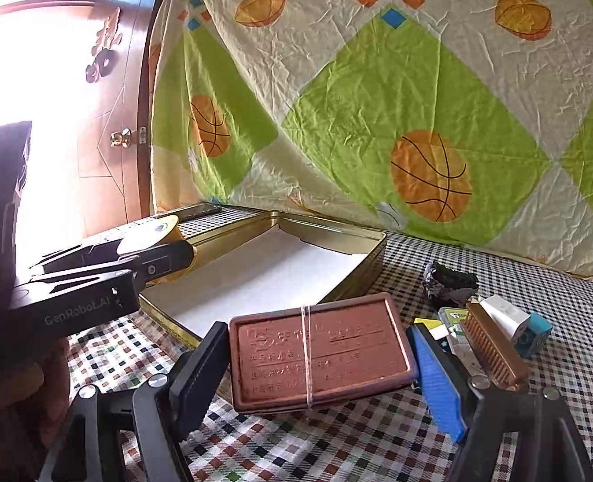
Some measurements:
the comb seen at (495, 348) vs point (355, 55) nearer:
the comb seen at (495, 348)
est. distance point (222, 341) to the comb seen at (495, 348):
17.4 centimeters
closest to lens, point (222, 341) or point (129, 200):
point (222, 341)
